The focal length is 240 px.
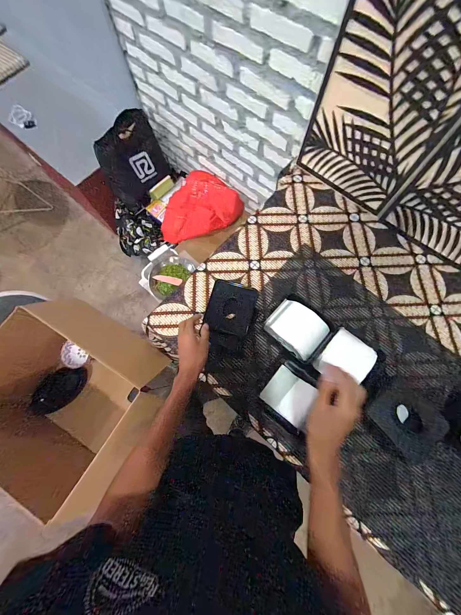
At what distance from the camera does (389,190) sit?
0.64 m

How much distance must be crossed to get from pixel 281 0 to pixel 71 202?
5.900 ft

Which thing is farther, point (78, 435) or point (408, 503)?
point (78, 435)

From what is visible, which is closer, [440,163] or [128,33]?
[440,163]

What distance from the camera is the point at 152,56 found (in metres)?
1.02

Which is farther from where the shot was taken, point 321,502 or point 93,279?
point 93,279

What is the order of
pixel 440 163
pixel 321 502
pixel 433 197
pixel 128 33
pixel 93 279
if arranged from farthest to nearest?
pixel 93 279 → pixel 128 33 → pixel 433 197 → pixel 440 163 → pixel 321 502

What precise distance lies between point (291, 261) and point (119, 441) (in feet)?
2.28

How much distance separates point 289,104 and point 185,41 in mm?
480

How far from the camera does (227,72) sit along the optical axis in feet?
2.68

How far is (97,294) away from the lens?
1687 millimetres

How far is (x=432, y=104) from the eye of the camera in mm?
475

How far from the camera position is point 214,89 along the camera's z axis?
90.2 cm

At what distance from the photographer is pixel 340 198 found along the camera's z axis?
0.73m

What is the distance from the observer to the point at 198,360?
1.568ft

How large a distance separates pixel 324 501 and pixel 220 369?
313mm

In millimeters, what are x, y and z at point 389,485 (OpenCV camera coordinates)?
(340, 382, 508)

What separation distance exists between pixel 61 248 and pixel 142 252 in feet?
2.37

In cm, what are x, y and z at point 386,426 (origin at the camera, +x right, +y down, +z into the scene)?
(35.0, 26.6, 53.4)

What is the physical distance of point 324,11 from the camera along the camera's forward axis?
0.53 meters

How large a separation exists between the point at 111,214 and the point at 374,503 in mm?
1791

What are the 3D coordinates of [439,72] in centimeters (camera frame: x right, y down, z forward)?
(39.0, -43.8, 44.3)

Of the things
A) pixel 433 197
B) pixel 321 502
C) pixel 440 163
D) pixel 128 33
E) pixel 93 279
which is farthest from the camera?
pixel 93 279
